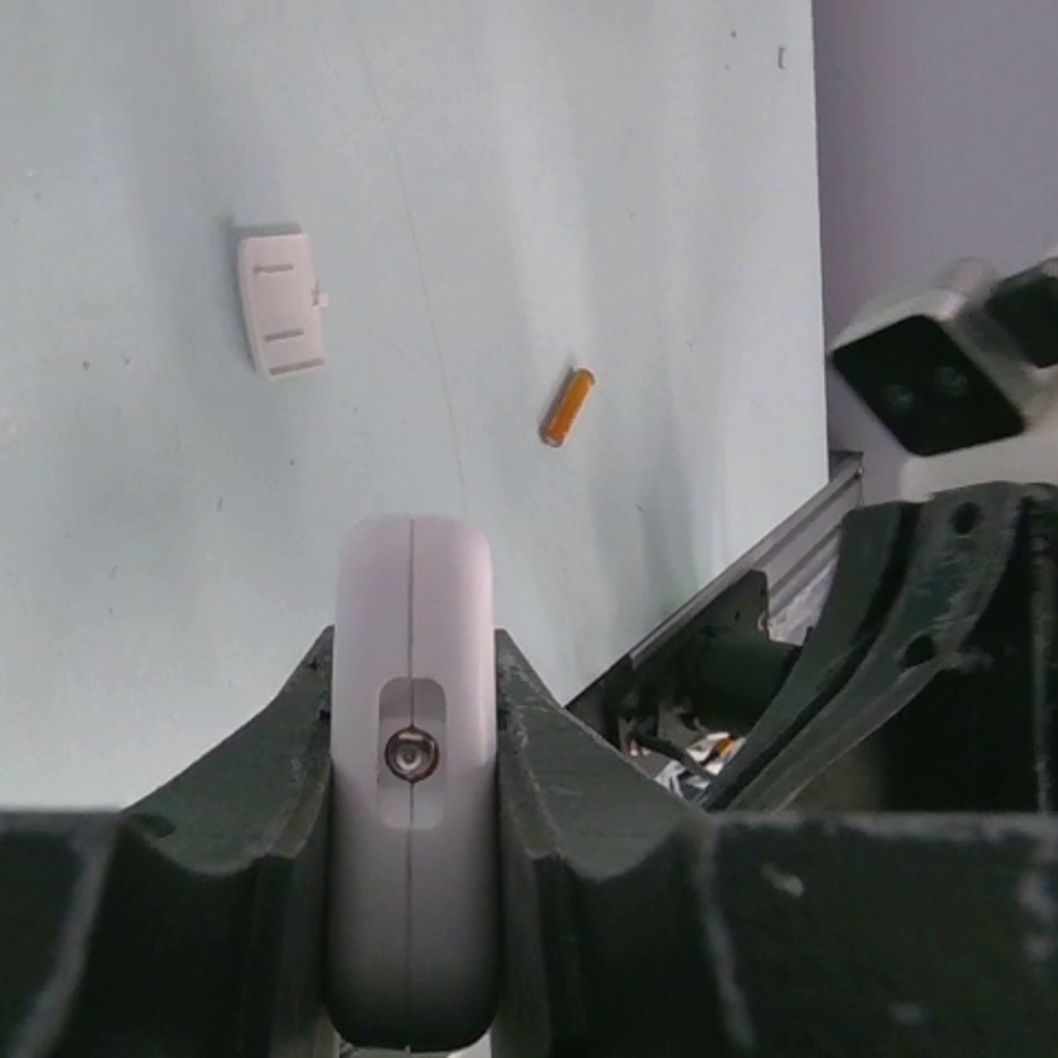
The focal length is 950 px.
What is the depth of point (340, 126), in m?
0.354
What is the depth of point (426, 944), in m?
0.086
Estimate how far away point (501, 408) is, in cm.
44.3
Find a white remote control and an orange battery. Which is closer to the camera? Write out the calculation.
White remote control: at (415, 627), depth ≈ 9.8 cm
Orange battery: at (571, 397), depth ≈ 47.2 cm
Depths: 9.8 < 47.2
Answer: white remote control
